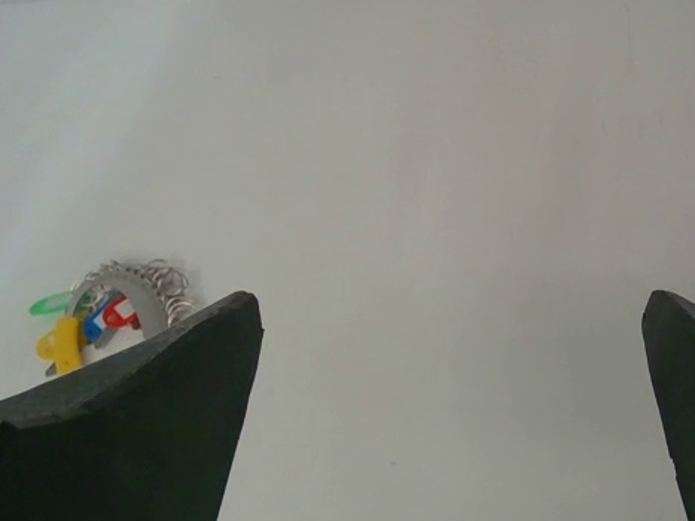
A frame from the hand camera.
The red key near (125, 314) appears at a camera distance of 21.2 inches.
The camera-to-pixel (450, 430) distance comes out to 16.2 inches.
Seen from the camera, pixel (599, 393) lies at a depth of 15.5 inches.
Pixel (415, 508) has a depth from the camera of 15.4 inches.
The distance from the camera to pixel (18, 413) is 3.5 inches.
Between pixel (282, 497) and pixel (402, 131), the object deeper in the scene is pixel (402, 131).
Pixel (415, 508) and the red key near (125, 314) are 11.0 inches apart.
